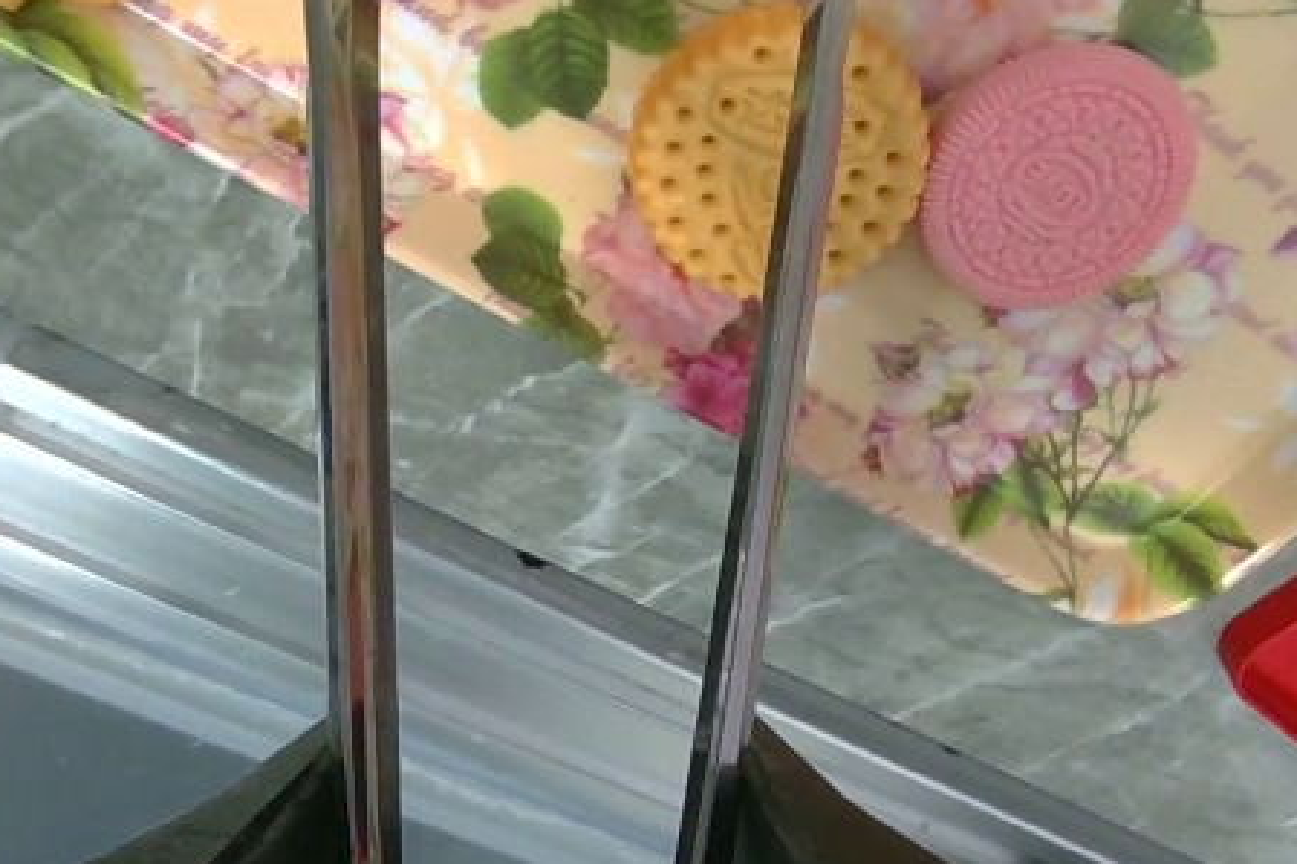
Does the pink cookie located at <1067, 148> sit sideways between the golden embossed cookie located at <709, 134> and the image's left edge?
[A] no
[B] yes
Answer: [A]
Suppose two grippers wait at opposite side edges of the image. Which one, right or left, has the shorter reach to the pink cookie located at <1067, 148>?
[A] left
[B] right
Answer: [B]
